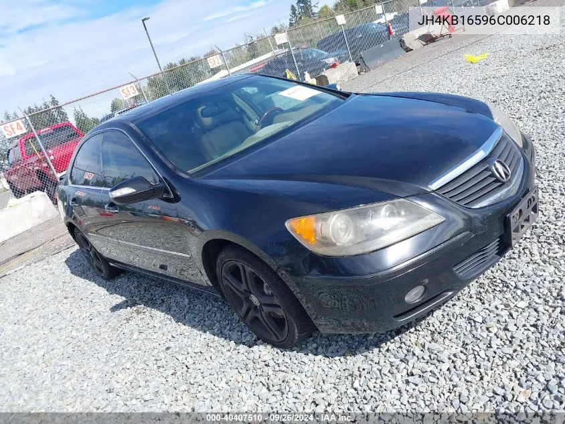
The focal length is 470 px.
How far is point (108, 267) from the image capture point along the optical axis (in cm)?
507

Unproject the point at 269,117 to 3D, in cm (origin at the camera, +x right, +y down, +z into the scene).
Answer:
(-10, -73, 359)

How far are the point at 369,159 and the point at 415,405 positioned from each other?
127 centimetres

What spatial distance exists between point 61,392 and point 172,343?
86cm

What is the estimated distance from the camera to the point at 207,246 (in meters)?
2.93

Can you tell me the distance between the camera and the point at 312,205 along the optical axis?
2.35 m

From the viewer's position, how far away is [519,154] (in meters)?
2.84

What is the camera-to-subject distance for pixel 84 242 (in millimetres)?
5342

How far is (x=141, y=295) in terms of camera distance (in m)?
4.54

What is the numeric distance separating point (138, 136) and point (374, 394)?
7.96ft

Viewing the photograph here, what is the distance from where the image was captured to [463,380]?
2.28m

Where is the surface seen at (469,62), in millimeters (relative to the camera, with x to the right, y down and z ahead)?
(4302, -3432, 10716)

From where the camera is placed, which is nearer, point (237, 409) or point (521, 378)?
point (521, 378)

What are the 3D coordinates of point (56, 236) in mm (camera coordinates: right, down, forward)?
(-4107, 438, 8480)

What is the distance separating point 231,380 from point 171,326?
1.04 meters

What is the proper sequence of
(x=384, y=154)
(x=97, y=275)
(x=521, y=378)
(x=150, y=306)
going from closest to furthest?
(x=521, y=378) < (x=384, y=154) < (x=150, y=306) < (x=97, y=275)

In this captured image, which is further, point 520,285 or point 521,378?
point 520,285

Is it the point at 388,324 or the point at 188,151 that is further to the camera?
the point at 188,151

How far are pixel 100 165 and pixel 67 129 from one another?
8.78 meters

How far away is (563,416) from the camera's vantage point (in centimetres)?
193

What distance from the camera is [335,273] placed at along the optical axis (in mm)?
2275

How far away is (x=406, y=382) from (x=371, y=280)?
0.61 m

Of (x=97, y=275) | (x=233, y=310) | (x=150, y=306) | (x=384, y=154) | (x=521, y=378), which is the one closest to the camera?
(x=521, y=378)
